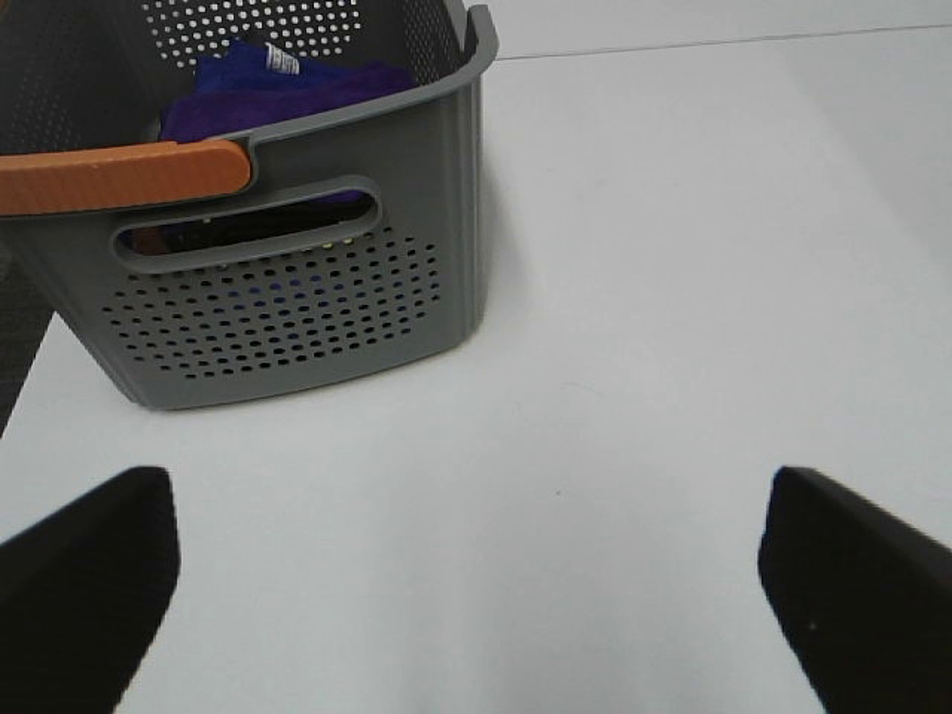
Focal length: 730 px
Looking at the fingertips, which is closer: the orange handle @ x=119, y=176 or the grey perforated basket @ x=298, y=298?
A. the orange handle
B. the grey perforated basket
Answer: A
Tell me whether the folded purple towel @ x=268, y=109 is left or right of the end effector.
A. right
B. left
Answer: B
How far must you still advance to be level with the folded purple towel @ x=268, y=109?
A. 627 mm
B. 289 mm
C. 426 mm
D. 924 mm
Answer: C
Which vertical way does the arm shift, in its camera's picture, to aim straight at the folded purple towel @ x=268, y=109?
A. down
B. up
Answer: B
